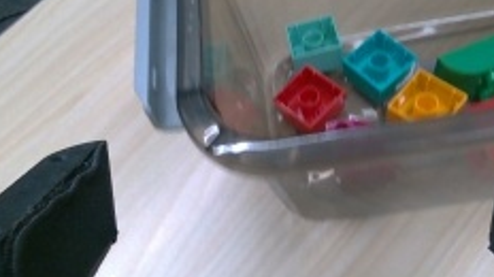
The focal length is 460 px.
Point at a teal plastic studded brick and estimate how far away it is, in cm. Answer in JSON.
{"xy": [380, 62], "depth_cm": 28.8}
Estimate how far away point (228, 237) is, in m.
0.276
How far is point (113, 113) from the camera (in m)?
0.334
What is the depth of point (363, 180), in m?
0.196
